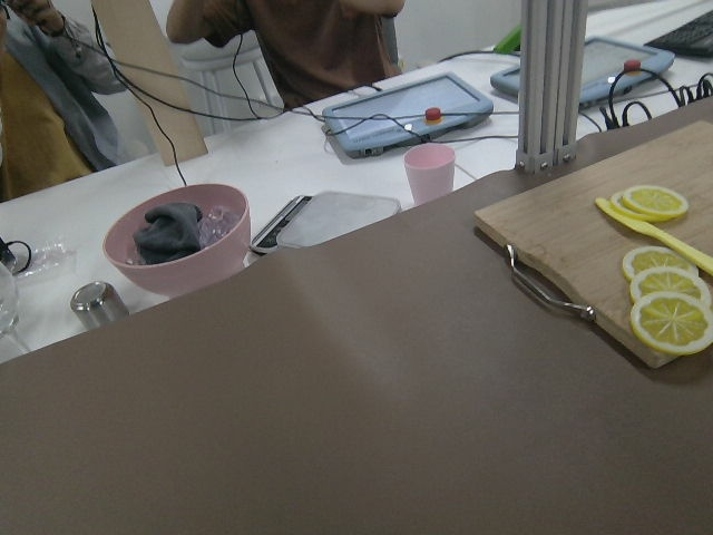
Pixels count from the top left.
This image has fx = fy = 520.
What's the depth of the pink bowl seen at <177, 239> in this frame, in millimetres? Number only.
648
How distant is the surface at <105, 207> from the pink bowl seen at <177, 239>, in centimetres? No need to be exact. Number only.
43
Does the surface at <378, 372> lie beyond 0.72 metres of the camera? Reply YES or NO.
NO.
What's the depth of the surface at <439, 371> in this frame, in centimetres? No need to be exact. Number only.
42
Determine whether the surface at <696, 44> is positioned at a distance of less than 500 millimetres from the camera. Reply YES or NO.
NO.
